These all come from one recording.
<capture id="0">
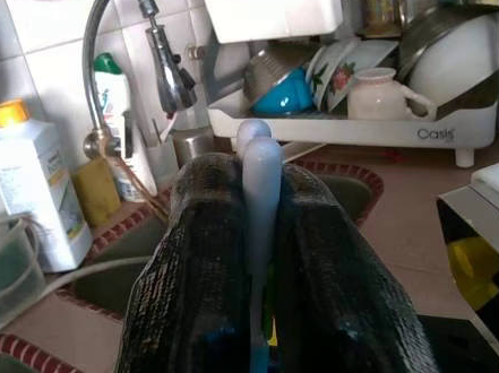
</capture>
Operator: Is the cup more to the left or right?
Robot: Right
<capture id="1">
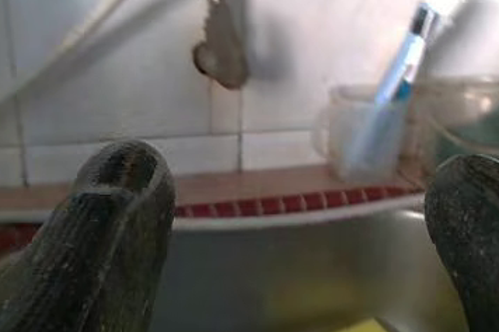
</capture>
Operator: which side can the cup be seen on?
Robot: Right
